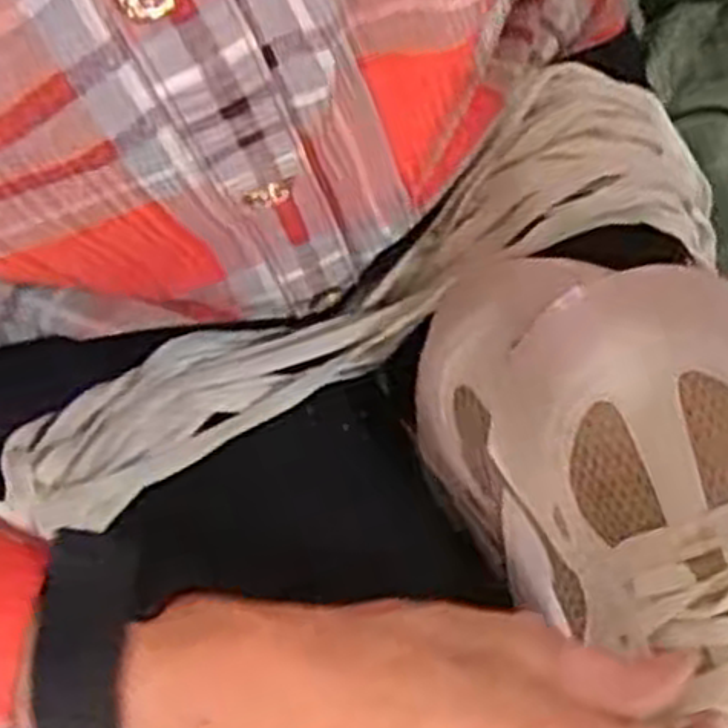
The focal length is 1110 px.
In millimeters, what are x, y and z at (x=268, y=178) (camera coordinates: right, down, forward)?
(-24, -48, 291)

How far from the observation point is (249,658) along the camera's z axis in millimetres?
275

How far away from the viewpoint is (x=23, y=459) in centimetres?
41.2

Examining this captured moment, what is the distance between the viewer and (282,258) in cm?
34.8

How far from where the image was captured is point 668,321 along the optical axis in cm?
32.4

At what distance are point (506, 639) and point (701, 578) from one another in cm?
8.2

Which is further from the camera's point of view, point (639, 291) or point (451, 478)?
point (451, 478)

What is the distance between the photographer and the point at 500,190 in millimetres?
426

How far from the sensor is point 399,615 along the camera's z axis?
284 millimetres

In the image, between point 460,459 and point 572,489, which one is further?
point 460,459

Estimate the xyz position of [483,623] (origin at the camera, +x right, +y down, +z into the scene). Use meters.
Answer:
(0.031, 0.068, 0.289)

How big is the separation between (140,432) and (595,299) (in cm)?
16.7

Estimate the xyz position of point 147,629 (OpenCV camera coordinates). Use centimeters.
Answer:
(-5.4, 6.6, 27.7)

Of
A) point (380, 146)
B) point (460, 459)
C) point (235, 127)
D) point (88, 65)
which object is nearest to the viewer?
point (88, 65)

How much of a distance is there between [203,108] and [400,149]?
0.073 meters

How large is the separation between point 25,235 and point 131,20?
64mm

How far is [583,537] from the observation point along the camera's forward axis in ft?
1.157

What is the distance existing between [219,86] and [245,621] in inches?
5.12

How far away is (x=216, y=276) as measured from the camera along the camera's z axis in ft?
1.149

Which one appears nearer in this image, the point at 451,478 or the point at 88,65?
the point at 88,65

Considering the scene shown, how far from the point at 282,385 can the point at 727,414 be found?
0.160m

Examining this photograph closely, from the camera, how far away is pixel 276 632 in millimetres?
279

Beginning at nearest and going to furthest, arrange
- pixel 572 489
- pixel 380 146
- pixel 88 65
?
pixel 88 65 → pixel 380 146 → pixel 572 489
